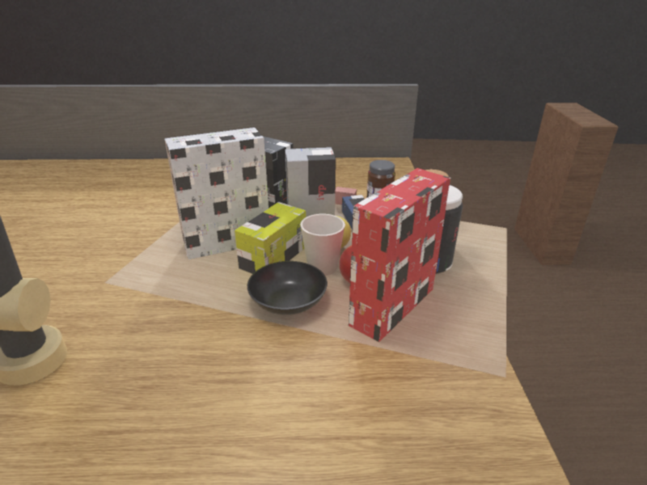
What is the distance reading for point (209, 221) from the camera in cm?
87.2

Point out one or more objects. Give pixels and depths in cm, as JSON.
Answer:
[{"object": "bowl", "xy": [287, 287], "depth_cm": 81.5}, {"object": "box", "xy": [311, 179], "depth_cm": 89.8}]

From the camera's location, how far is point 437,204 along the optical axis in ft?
2.302

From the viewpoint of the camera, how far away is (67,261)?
88.8cm

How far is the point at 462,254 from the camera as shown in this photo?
0.915m

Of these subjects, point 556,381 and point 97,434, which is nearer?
point 97,434

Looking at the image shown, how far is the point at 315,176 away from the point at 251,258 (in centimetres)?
20.0

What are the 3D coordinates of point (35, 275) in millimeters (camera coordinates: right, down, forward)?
(-523, 59, 850)

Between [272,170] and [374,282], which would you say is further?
[272,170]

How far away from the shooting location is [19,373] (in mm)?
620

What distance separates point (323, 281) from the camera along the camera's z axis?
78.9 centimetres

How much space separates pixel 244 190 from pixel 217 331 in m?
0.274

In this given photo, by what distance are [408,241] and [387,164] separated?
15.49 inches

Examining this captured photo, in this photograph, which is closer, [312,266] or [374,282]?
[374,282]

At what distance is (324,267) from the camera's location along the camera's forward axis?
0.840 meters

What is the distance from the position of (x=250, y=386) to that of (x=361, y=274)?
0.217 m

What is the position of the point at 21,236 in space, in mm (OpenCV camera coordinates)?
(-623, -13, 966)

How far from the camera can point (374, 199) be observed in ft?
2.106
